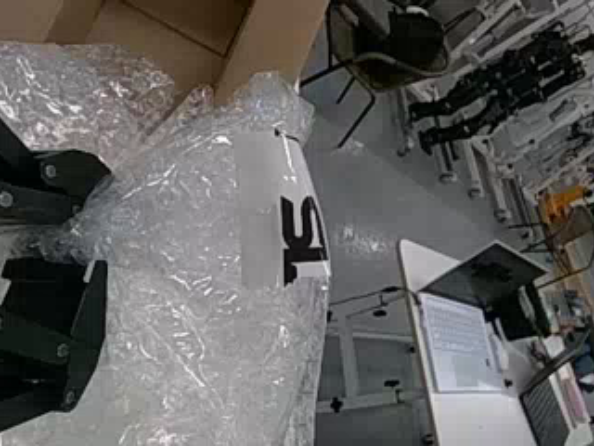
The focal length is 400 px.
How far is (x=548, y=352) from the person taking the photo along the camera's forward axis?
59.62 inches

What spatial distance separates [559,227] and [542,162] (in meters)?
1.123

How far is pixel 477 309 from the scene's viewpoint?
4.023 feet

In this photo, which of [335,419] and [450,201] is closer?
[335,419]

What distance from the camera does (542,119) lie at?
4.481 meters

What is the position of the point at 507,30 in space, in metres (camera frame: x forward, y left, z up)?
(3.494, -1.866, 1.706)

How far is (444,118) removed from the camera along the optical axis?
3.681 metres

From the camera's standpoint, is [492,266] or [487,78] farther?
[487,78]

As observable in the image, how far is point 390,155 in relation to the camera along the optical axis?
2951 mm

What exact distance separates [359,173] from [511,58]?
4.328 ft

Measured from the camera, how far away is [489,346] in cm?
118.4

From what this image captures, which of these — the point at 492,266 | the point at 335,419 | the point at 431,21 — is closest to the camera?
the point at 492,266

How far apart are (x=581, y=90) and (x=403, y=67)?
3418 millimetres

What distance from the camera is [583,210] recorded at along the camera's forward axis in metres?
3.693

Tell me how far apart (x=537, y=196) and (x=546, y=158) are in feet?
3.719

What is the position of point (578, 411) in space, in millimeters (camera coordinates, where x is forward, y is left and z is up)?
(1482, -1059, -710)

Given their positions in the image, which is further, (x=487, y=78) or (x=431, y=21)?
(x=487, y=78)

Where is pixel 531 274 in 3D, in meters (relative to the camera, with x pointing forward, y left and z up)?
(1.096, -0.650, -0.141)

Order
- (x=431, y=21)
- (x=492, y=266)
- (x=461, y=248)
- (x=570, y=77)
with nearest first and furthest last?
(x=492, y=266) < (x=431, y=21) < (x=570, y=77) < (x=461, y=248)

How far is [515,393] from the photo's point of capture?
121.0cm

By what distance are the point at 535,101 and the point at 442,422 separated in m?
2.803

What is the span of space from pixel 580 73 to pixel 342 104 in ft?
5.355

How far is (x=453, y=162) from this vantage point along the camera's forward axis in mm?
3683
